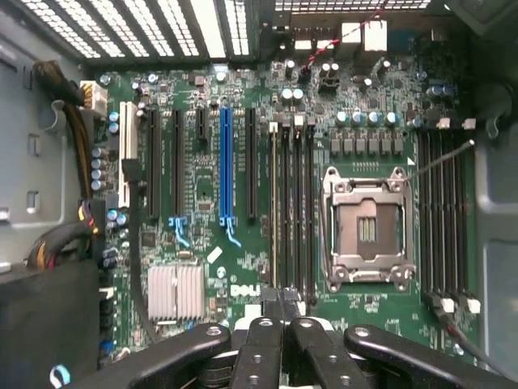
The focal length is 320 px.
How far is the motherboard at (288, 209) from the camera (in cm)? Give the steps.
True size ≈ 30.2 cm
Endpoints: (108, 216), (472, 202)
Size in pixels = √((472 − 108)² + (216 − 202)²) = 364 px
Distance from the camera = focal length × true size ÷ size in pixels = 320 × 30.2 ÷ 364 = 26.5 cm
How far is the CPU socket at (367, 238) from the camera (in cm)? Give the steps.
True size ≈ 8.3 cm
Endpoints: (367, 179), (368, 281)
Size in pixels = √((368 − 367)² + (281 − 179)²) = 102 px
Distance from the camera = focal length × true size ÷ size in pixels = 320 × 8.3 ÷ 102 = 26.0 cm
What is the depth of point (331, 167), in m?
0.266
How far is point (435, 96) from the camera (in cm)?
26.4
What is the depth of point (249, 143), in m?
0.260
